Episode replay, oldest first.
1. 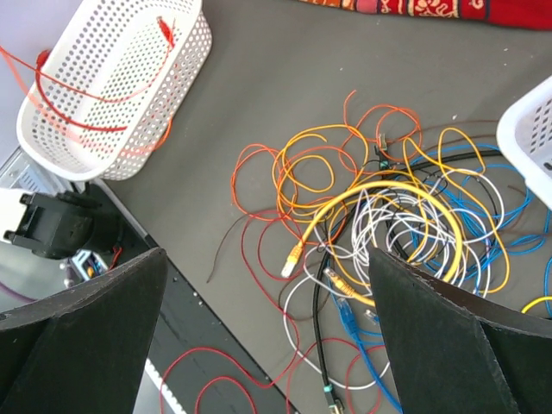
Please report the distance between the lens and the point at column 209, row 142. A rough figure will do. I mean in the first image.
21 inches

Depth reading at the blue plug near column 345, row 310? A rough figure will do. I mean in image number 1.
16 inches

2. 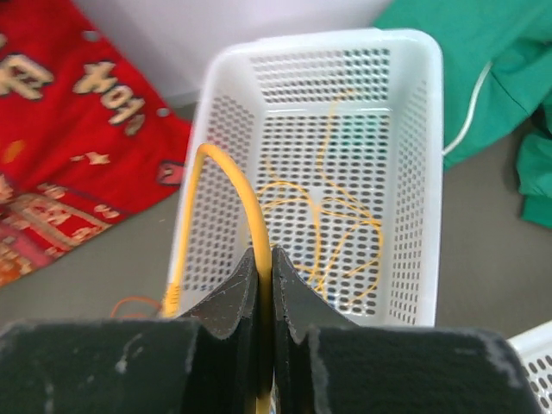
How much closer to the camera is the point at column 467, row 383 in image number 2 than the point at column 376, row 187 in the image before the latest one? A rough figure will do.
16 inches

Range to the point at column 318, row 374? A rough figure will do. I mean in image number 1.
16 inches

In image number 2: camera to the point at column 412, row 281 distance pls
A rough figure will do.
13 inches

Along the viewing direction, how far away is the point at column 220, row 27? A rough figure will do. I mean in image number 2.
18 inches

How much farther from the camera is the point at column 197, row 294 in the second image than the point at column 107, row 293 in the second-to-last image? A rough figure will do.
12 inches

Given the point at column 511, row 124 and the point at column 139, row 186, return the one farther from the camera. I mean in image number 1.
the point at column 139, row 186

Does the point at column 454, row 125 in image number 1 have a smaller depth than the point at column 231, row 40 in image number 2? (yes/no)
yes

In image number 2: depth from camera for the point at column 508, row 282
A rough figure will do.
16 inches

